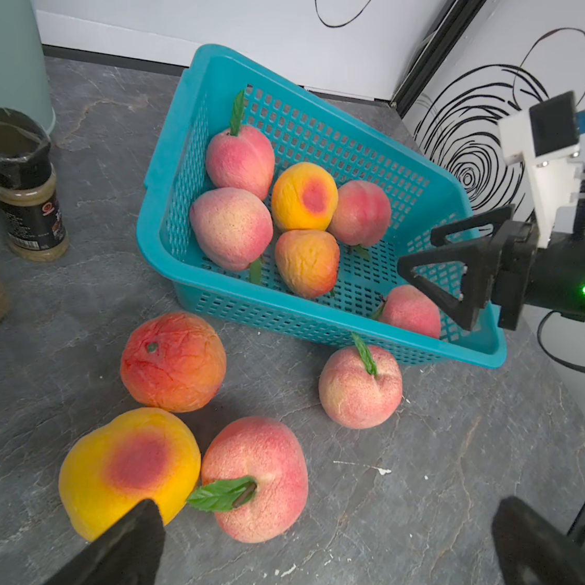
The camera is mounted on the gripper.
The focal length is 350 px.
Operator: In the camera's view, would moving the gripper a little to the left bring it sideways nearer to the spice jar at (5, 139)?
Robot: Yes
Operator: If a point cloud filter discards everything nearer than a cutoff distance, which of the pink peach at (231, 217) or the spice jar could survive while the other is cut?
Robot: The pink peach
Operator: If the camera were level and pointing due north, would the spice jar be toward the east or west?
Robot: West
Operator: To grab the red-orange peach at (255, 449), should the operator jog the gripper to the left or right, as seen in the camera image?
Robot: Left
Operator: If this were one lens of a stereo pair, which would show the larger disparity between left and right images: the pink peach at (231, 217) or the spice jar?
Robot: The spice jar
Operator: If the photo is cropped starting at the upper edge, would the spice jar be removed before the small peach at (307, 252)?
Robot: Yes
